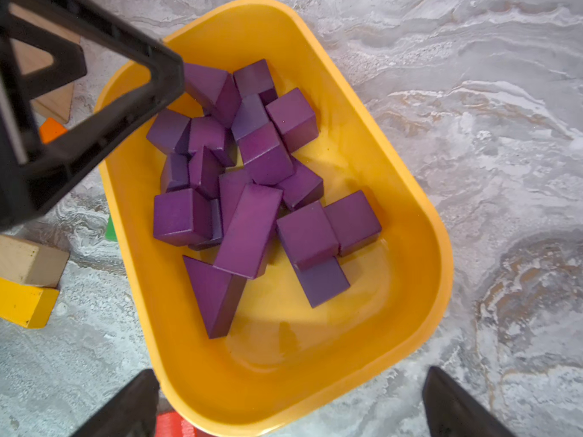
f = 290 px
Prompt: how wide would u say the purple brick at (x=292, y=114) is
I need it in m.
Response: about 0.029 m

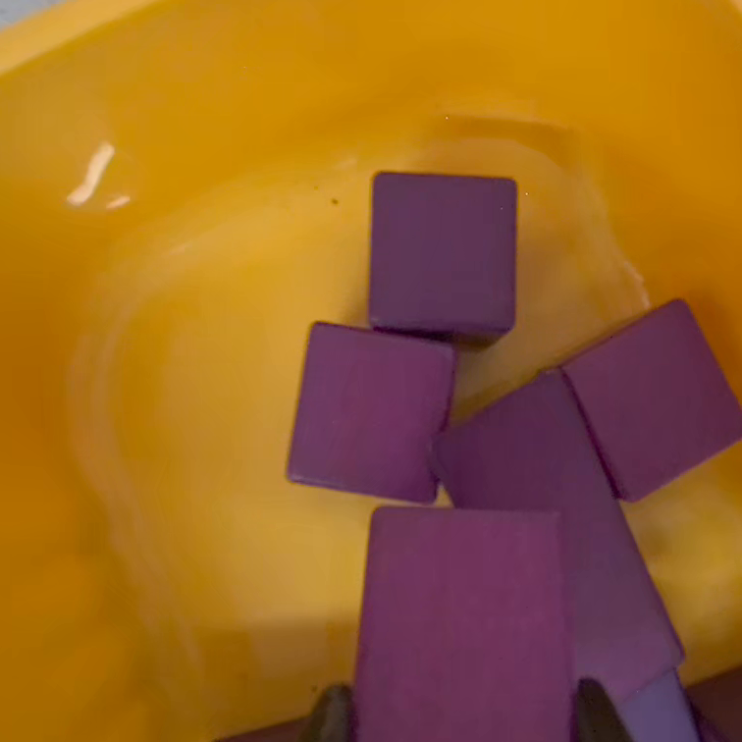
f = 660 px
Prompt: how wide would u say the purple cube at (x=658, y=399) is
I need it in m.
Response: about 0.028 m

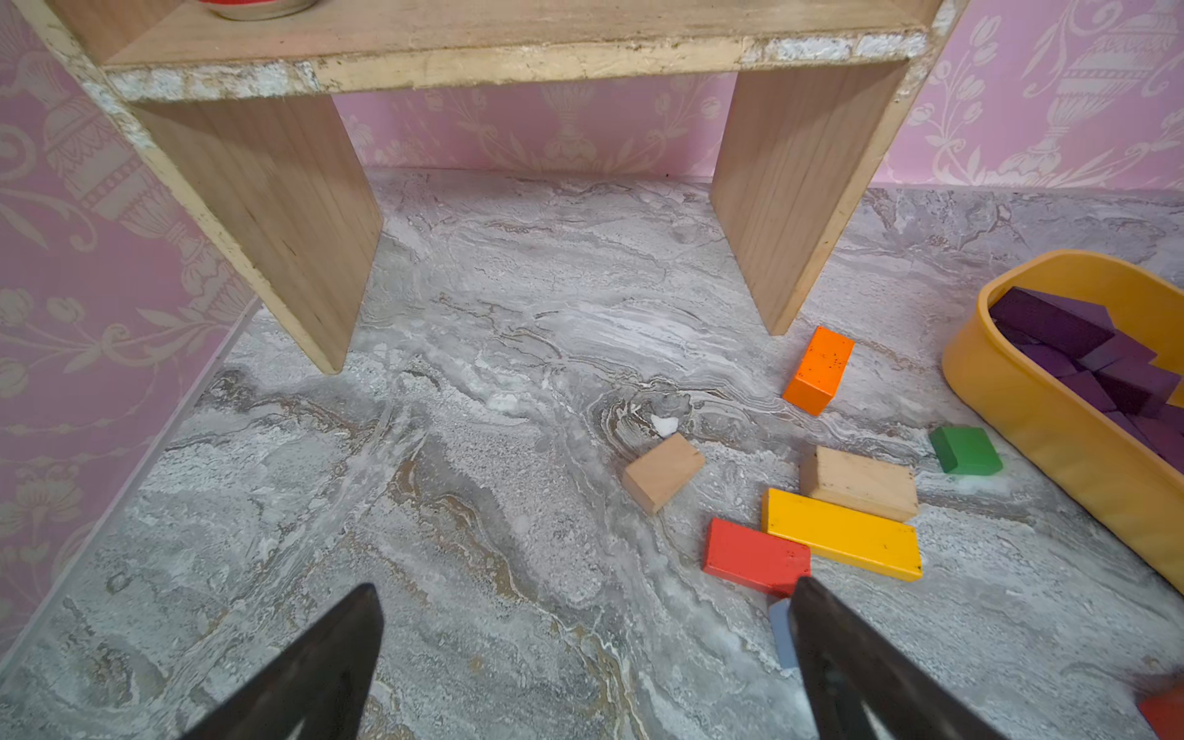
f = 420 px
Prompt: how wide would u say the yellow bar at (x=873, y=543) is
I need it in m.
Response: about 0.032 m

